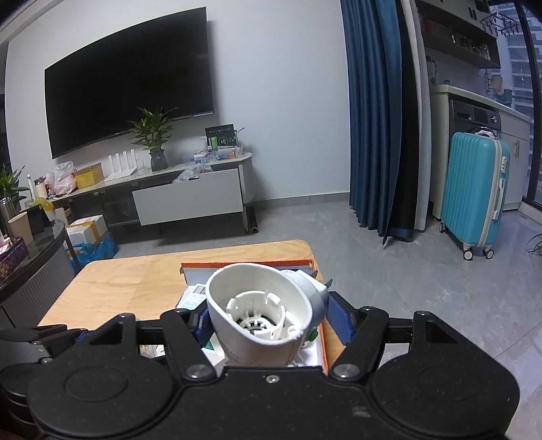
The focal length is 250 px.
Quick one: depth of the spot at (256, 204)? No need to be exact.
1.8 meters
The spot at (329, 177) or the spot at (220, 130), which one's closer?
The spot at (220, 130)
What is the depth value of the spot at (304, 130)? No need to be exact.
1.6 meters
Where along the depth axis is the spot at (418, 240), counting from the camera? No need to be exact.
1.2 meters
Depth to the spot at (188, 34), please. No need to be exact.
1.1 meters
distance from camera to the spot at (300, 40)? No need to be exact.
1.3 meters
